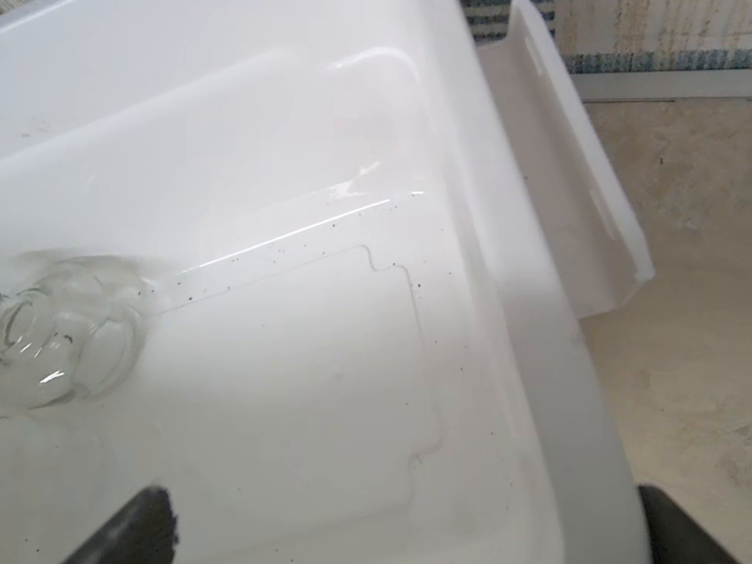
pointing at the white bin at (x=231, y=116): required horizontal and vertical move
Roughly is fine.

Left: 8 cm, then up: 2 cm.

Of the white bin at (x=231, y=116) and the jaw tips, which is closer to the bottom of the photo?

The jaw tips.

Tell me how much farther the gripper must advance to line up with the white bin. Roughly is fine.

19 cm.

